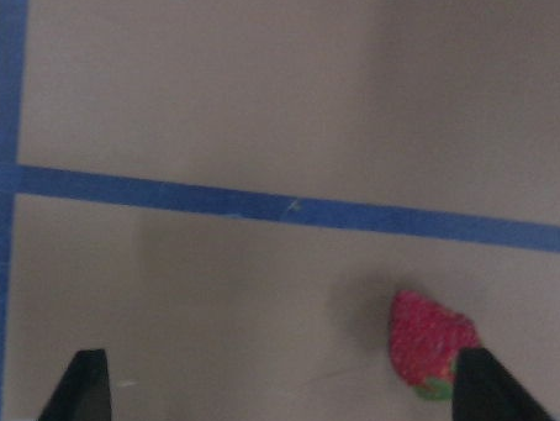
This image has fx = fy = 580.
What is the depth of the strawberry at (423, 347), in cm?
20.3
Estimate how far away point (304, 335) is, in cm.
21.5
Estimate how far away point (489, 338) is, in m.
0.22
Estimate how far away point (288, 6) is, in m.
0.18
